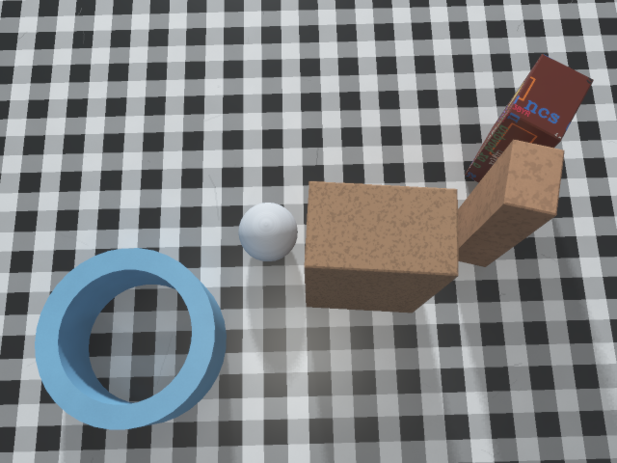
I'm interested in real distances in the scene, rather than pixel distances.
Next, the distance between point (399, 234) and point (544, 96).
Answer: ~12.6 centimetres
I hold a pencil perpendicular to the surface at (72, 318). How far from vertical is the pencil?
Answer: ~90 deg
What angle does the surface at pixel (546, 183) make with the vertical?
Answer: ~90 deg
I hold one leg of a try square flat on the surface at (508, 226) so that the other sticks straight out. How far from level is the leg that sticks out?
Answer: ~0 deg
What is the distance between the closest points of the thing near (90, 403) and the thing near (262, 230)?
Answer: ~3.4 centimetres
